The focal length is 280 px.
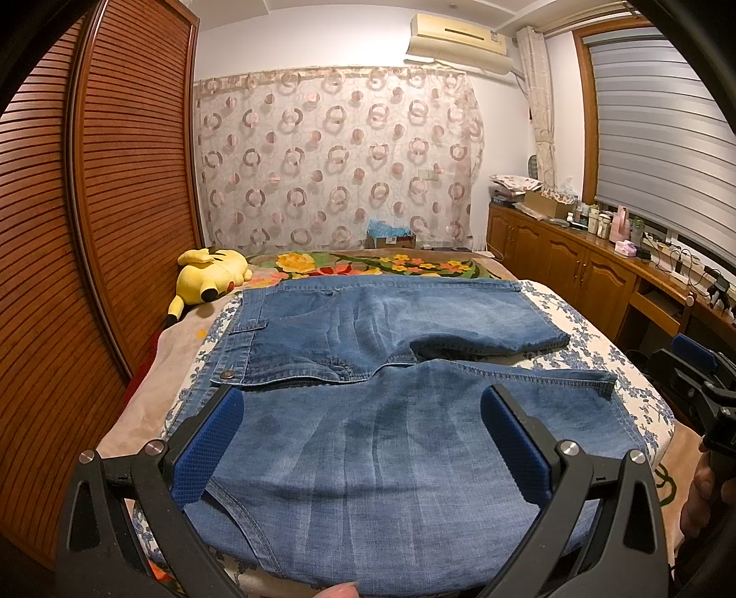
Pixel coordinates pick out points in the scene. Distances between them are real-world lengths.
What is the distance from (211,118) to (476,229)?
2271 mm

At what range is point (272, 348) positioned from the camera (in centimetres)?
33.0

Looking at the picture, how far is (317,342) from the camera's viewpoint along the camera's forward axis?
33.6 centimetres

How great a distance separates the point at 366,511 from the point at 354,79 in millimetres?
2237

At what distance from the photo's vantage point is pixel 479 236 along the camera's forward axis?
7.137 ft

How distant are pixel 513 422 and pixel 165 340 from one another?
0.921m

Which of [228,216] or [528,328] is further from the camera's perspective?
[228,216]

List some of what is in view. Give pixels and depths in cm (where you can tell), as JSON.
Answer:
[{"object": "yellow plush toy", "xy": [209, 276], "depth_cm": 90.0}, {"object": "slatted wooden wardrobe", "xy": [92, 230]}]

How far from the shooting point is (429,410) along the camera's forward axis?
0.812 feet

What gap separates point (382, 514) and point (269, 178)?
209.4 cm

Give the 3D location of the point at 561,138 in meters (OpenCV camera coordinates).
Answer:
(1.484, -1.267, 1.409)

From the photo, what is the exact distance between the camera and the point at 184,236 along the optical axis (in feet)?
3.202

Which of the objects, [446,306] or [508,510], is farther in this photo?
[446,306]

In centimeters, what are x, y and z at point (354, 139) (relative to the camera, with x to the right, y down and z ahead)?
(-3.6, -120.6, 175.7)

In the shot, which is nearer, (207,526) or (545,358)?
(207,526)

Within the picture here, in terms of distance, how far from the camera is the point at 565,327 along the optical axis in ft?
1.306

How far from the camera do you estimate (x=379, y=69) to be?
149.3 cm

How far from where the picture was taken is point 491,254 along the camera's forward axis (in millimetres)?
2138
